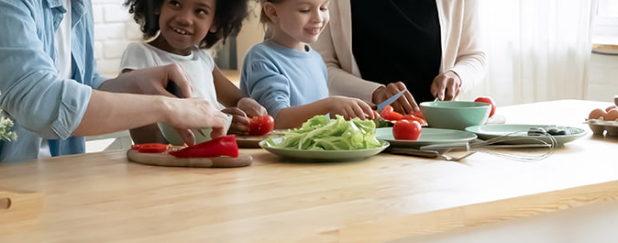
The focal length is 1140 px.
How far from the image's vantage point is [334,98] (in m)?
2.37

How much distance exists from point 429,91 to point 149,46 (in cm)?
78

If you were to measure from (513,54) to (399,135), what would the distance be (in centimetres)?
219

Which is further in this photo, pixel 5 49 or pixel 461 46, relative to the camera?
pixel 461 46

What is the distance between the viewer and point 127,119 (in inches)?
74.4

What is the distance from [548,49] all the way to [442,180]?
7.85 ft

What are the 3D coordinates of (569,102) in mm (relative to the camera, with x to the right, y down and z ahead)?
(690, -52, 3077)

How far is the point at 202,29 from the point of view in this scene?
2.62m

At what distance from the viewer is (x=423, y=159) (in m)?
2.06

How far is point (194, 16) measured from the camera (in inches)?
103

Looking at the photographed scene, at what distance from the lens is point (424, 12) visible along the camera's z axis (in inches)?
117

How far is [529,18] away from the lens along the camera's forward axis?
13.6 feet

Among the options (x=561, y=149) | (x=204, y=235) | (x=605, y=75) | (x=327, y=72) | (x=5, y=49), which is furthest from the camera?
(x=605, y=75)

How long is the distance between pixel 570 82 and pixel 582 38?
6.5 inches

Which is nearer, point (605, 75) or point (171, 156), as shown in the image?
point (171, 156)

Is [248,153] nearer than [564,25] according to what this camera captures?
Yes

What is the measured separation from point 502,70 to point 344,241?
2.95 meters

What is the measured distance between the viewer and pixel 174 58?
8.68 ft

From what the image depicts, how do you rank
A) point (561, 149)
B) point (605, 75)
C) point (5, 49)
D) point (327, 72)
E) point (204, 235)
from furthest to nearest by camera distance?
point (605, 75) > point (327, 72) > point (561, 149) > point (5, 49) > point (204, 235)

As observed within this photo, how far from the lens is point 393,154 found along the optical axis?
2120mm

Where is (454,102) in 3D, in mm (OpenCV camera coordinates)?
(303, -41, 2415)

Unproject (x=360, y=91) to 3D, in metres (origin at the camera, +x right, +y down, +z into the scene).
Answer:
(0.13, -0.08, 2.83)

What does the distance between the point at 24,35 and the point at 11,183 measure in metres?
0.25
